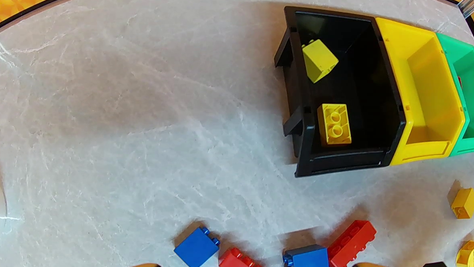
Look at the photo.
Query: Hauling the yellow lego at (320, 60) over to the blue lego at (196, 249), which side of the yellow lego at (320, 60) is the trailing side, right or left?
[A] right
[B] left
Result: [A] right
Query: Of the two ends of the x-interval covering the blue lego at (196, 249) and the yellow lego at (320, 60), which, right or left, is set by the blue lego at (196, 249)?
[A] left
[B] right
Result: [A] left
